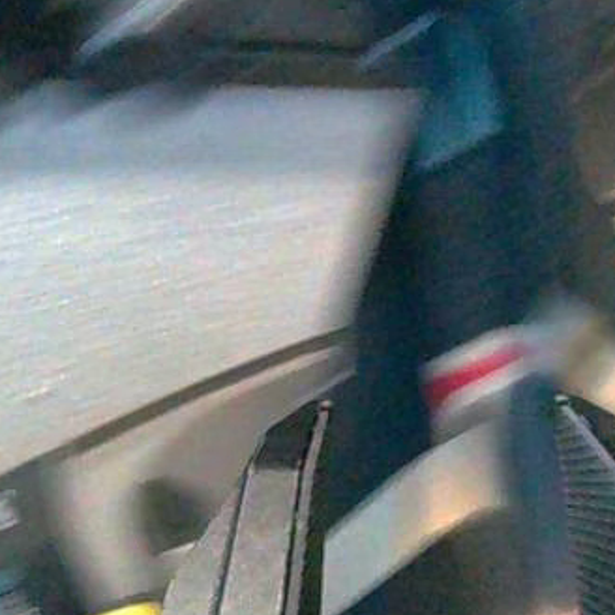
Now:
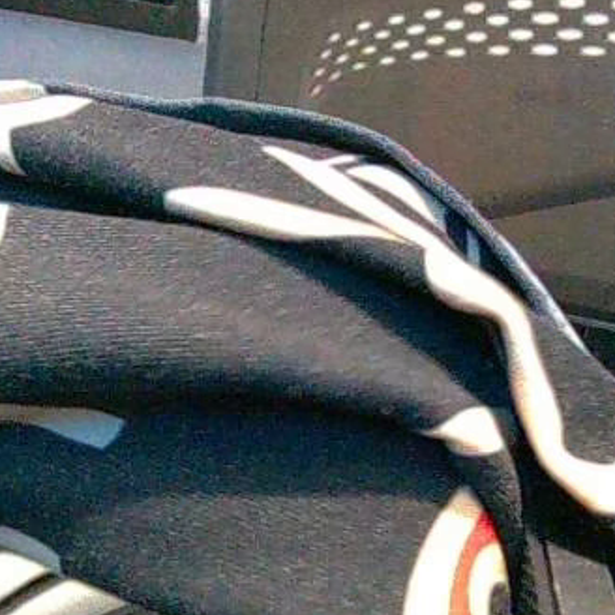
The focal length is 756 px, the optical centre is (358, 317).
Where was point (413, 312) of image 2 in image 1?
moved
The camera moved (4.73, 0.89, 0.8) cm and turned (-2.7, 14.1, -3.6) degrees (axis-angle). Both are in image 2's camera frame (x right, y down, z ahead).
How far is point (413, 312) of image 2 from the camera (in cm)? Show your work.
Same point in image 1: it moved, so can't triangulate
Depth ≈ 7.5 cm
